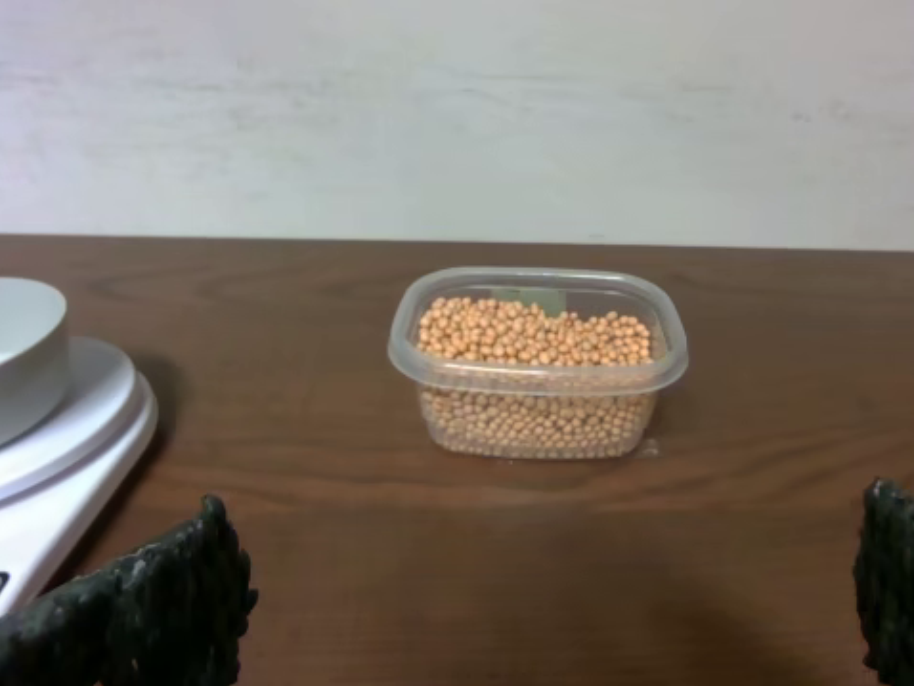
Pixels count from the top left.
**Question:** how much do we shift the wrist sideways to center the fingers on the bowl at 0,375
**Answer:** Left: 23.8 centimetres.

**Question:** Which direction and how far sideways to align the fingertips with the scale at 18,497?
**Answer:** Left: 24.3 centimetres.

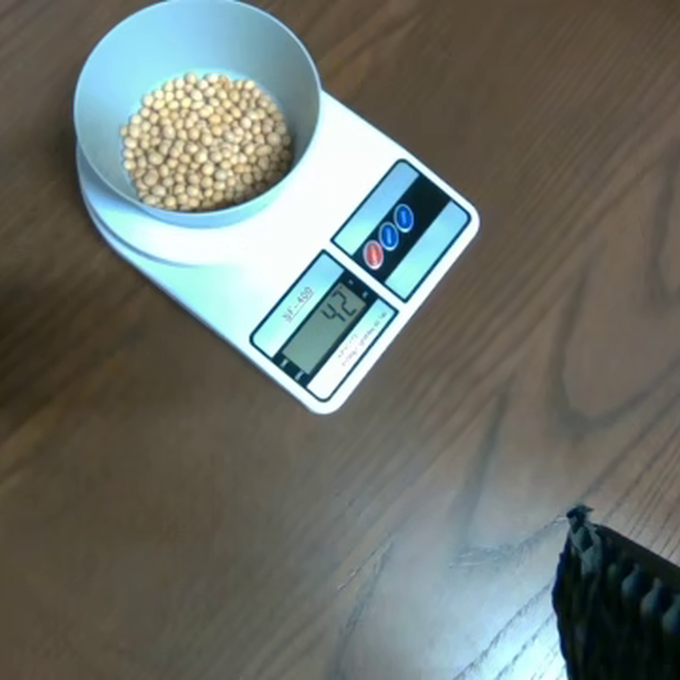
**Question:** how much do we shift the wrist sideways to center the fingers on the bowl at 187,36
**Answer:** Left: 4.5 centimetres.

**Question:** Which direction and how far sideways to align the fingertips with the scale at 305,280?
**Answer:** Right: 1.8 centimetres.

